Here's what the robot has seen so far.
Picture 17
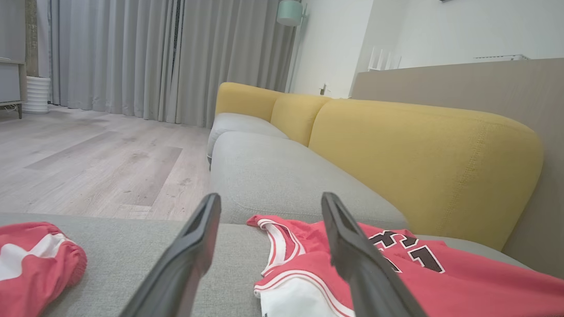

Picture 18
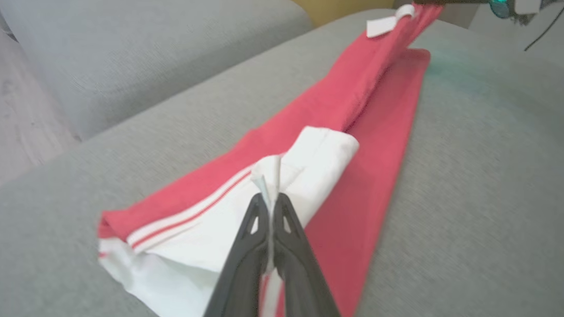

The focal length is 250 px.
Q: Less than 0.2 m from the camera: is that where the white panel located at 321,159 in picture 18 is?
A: Yes
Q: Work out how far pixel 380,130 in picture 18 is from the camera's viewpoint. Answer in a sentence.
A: It's 0.26 m away.
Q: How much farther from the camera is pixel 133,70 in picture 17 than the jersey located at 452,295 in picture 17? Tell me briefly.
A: About 2.89 m.
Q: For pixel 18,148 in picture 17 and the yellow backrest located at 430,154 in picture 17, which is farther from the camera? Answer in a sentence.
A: Pixel 18,148 in picture 17 is the more distant one.
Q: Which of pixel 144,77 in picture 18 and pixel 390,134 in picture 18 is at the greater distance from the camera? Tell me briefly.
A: Pixel 144,77 in picture 18, by depth.
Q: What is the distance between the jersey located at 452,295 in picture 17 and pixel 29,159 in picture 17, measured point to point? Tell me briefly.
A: 1.96 m
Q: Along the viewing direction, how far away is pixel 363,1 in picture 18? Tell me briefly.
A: 0.70 m, roughly.
